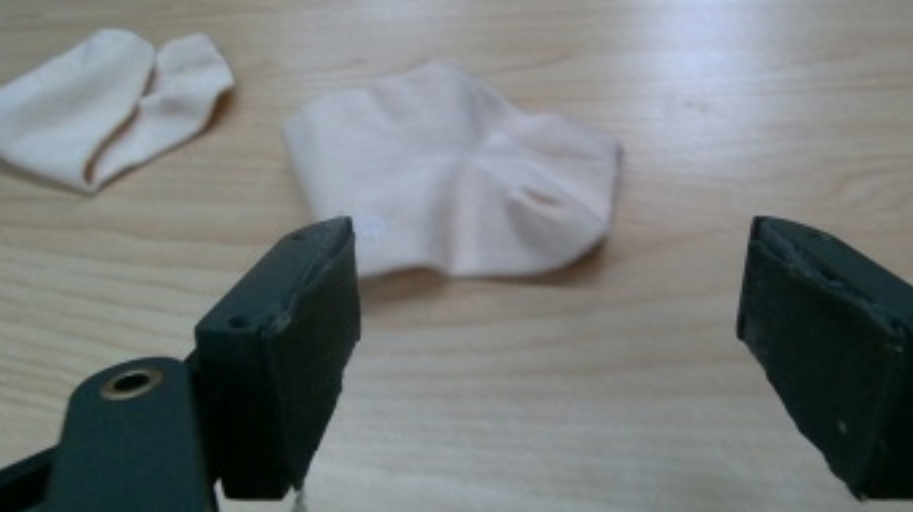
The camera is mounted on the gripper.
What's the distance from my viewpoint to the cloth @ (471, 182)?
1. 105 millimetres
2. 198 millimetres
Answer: 2
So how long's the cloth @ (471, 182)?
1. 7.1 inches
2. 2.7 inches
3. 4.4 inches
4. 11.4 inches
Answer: 3
